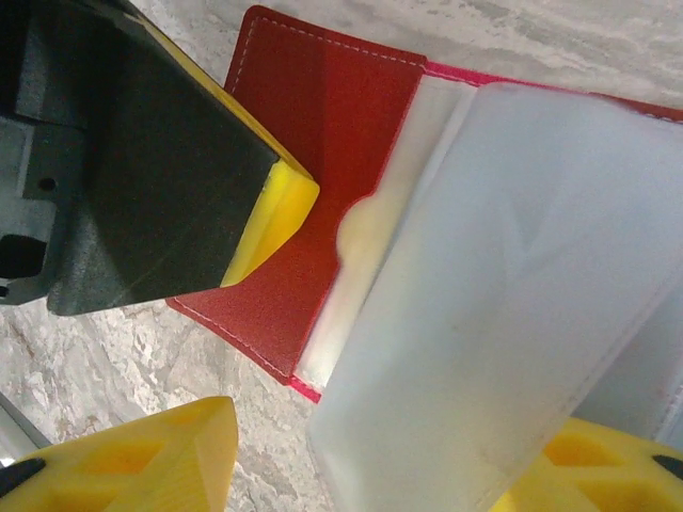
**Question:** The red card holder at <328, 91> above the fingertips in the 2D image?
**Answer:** Yes.

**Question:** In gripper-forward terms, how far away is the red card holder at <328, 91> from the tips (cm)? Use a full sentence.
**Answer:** In the gripper's forward direction, the gap from the tips to the red card holder at <328, 91> measures 6.9 centimetres.

